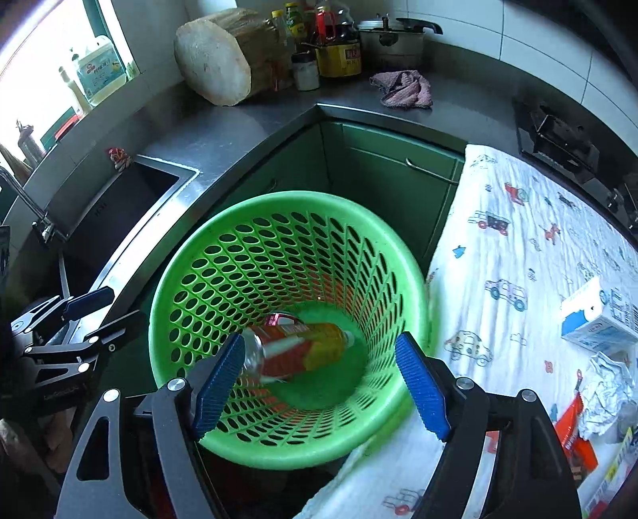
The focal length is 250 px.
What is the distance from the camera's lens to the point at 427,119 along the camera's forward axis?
386mm

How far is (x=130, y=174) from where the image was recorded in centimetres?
50.4

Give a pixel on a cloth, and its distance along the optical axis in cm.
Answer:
(519, 259), 19.7 cm

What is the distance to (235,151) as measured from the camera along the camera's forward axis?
395 mm

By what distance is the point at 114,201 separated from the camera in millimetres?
492

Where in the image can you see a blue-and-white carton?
(599, 315)

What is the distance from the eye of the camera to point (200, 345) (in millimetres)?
258

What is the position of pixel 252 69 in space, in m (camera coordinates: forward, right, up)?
(0.396, -0.139, 0.406)

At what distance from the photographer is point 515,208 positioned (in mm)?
231

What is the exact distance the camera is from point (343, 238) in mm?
274

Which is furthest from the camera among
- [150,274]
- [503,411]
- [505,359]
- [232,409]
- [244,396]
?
[150,274]

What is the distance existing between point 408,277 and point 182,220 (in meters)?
0.320

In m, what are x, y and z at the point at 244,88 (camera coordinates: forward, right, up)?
(0.454, -0.171, 0.401)

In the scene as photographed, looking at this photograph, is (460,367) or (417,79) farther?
(417,79)

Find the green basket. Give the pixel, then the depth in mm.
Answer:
[191,279], 261 mm

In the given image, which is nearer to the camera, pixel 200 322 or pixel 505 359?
pixel 505 359

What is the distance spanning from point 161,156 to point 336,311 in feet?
1.754

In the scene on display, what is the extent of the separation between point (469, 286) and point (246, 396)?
10.99 inches

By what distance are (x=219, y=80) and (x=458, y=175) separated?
605 mm

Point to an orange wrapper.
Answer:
(575, 435)

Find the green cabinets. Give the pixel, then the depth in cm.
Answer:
[382, 171], 52.1 cm

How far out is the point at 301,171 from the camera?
53.8 cm
